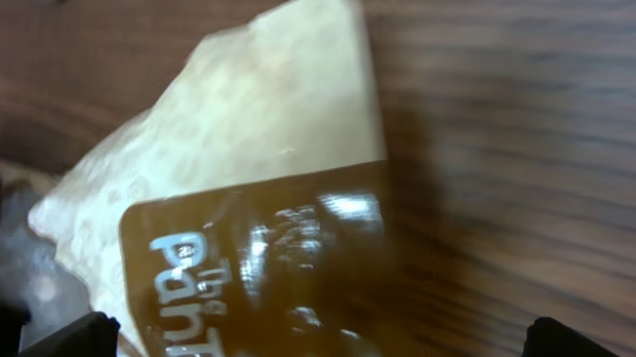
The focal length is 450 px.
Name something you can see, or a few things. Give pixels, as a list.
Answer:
- bag (266, 301)

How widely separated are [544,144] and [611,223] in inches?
1.13

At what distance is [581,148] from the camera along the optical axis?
12.3cm

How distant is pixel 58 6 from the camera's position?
19.4 cm

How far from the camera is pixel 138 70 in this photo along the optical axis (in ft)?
0.591

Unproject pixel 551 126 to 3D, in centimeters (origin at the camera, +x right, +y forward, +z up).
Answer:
(6.7, 12.6, 1.5)

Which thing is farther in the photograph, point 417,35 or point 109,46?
point 109,46

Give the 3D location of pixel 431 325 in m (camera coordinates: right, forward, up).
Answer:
(0.037, 0.144, -0.048)

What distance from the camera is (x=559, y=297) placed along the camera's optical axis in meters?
0.128

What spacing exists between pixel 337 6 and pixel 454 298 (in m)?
0.100

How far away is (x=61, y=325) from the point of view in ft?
0.648

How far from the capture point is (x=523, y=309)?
0.435 ft

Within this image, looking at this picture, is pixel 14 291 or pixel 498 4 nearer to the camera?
pixel 498 4

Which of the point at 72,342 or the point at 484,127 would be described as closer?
the point at 72,342

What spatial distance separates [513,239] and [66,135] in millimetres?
185

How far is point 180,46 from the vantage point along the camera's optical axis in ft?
0.564

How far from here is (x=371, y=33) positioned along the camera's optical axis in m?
0.143
